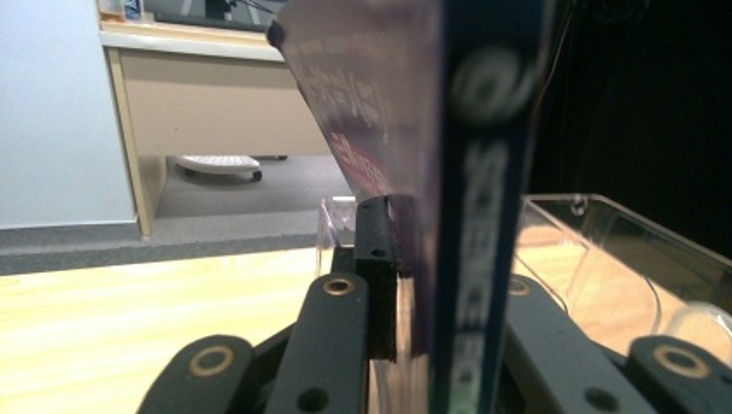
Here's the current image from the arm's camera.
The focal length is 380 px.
Operator: Can you tell how far the spot at pixel (641, 187) is from the camera (feet)?
Robot: 4.1 feet
Operator: Calculate the distance from the spot at pixel (641, 187) to the spot at pixel (282, 119). Answer in feet.
Robot: 4.2 feet
Operator: Estimate how far from the lens the spot at pixel (42, 275) is. Answer in feet.
Robot: 1.1 feet
Operator: Next, the distance between the spot at pixel (251, 56) and the spot at pixel (133, 45). Answer in feet.
Robot: 1.1 feet
